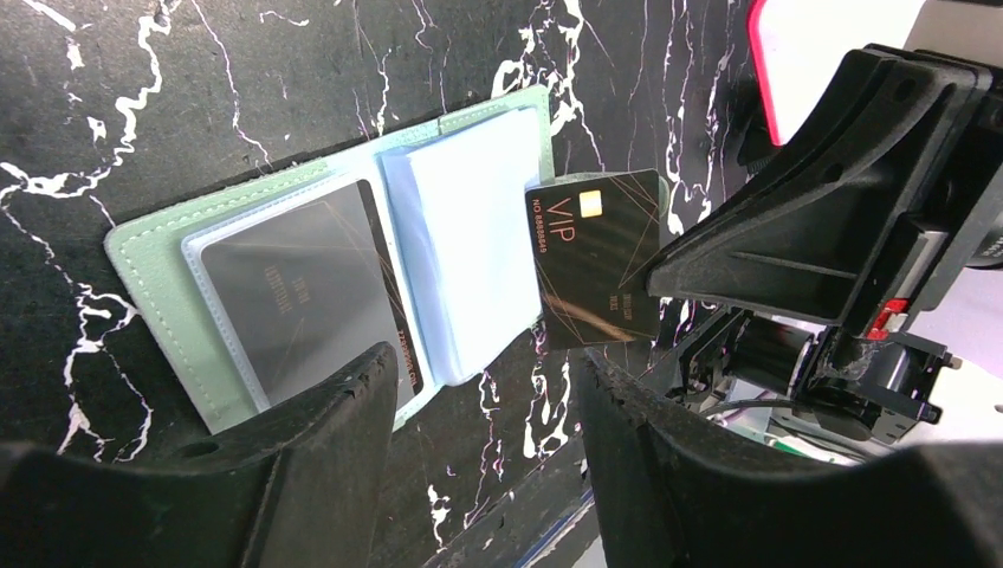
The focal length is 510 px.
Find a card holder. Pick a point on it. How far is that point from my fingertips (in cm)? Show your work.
Where the fingertips would meet: pixel (484, 350), depth ~ 14.9 cm
Card holder: pixel (154, 278), depth ~ 12.7 cm
Forward = object depth - fingertip depth = 12.7 - 14.9 = -2.2 cm
Right of the fingertips ~ -8.3 cm
Down from the fingertips ~ -2.0 cm
Straight-line distance = sqrt(forward**2 + right**2 + down**2) = sqrt((-2.2)**2 + (-8.3)**2 + (-2.0)**2) = 8.8 cm
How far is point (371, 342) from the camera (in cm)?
17.2
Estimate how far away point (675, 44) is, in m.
0.273
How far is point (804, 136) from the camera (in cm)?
20.5
